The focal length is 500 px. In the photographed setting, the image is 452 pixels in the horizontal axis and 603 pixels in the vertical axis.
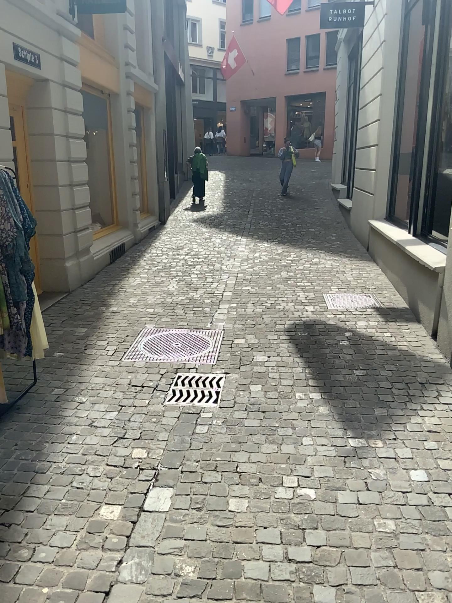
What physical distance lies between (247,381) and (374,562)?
6.14 ft

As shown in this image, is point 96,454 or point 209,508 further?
point 96,454

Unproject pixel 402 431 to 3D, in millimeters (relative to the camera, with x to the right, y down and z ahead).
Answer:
(1070, 821, 3021)

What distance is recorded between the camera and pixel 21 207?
10.6 ft

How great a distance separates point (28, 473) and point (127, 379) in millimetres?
1282

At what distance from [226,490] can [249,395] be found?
3.61ft

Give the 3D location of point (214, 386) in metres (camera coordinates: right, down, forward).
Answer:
(-0.08, 0.68, 3.72)

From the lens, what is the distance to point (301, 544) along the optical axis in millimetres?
2127

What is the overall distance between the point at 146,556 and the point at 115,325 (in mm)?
2961

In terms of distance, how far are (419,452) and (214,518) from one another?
1249mm

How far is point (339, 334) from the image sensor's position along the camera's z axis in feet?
15.5

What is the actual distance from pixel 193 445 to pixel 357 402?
1.20m

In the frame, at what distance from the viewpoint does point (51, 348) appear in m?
4.37

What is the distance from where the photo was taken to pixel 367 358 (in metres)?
4.17

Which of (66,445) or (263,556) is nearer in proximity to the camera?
(263,556)

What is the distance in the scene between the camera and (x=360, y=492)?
8.05 ft

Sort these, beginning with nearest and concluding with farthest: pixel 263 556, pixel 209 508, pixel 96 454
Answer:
pixel 263 556
pixel 209 508
pixel 96 454

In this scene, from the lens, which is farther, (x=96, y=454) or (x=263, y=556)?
(x=96, y=454)

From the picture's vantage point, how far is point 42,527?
2225 millimetres

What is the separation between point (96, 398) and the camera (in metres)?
3.52

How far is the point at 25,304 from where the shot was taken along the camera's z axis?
11.0 feet

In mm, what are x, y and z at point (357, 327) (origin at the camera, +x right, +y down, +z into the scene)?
(1299, 318, 4902)

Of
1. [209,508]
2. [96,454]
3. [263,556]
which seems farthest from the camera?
[96,454]
